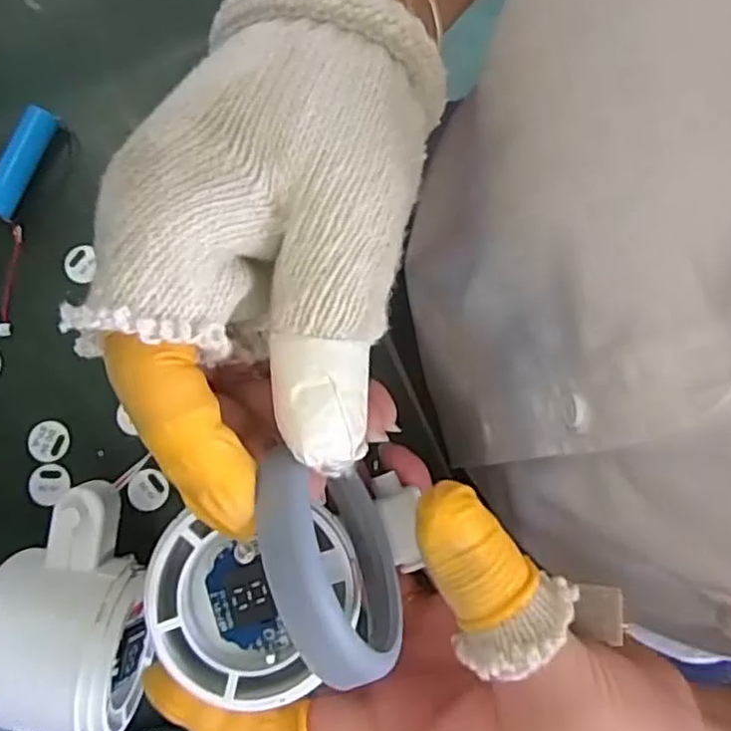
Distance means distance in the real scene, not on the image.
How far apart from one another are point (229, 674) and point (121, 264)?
11.1 cm

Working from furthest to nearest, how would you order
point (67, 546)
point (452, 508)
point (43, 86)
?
point (43, 86), point (67, 546), point (452, 508)

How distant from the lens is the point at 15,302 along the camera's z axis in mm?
302

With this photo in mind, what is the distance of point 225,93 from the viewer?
0.160m

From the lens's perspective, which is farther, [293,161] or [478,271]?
[478,271]

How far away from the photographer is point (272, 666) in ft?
0.621

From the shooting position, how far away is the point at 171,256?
0.493ft

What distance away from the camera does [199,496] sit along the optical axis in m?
0.153

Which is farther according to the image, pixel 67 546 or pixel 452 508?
pixel 67 546

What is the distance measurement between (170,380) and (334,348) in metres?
0.038

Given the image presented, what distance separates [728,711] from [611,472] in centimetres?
8.3

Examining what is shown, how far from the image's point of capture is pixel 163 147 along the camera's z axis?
154 millimetres

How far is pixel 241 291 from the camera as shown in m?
0.162

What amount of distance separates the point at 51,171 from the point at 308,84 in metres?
0.194

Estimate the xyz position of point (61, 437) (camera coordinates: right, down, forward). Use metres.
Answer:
(-0.129, 0.030, 0.296)

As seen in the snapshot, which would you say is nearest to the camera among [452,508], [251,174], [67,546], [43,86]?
[251,174]

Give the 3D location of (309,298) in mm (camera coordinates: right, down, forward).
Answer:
(-13, -16, 161)

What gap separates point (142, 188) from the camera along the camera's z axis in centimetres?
15.1

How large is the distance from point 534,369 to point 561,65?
104 mm

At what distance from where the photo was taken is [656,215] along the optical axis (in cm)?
17.7

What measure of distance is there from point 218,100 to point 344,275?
0.050 meters

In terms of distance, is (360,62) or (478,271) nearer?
(360,62)

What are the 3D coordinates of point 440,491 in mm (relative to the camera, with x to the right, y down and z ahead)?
(20, 33, 188)
